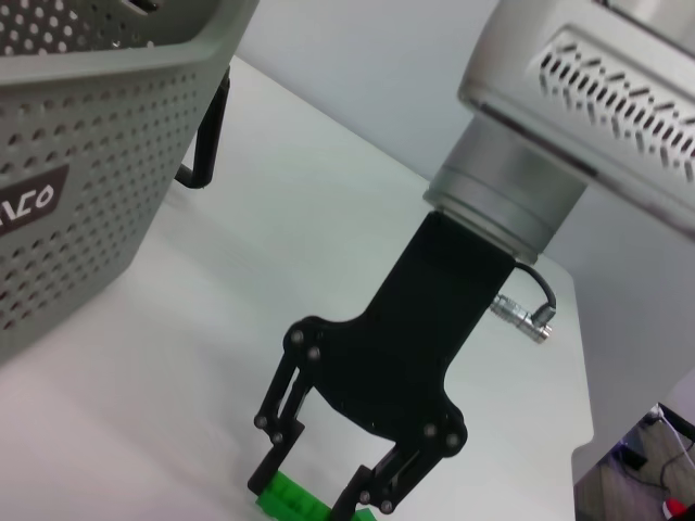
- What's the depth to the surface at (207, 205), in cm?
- Roughly 50.7 cm.
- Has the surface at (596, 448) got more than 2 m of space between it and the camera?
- No
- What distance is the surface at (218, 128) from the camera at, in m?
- Depth: 0.460 m.
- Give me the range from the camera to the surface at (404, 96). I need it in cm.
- It's about 85.7 cm away.
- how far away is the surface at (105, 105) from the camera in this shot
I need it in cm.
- 23.2 cm.
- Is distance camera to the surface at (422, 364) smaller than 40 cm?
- Yes
